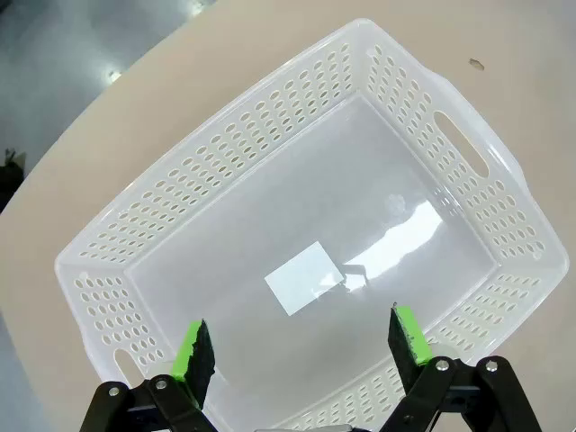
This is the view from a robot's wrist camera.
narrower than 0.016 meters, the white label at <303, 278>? No
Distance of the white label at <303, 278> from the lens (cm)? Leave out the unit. 24.4
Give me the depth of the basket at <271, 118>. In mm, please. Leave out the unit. 220
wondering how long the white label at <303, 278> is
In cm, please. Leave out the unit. 5.0
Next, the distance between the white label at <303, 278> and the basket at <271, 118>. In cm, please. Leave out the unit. 12.0
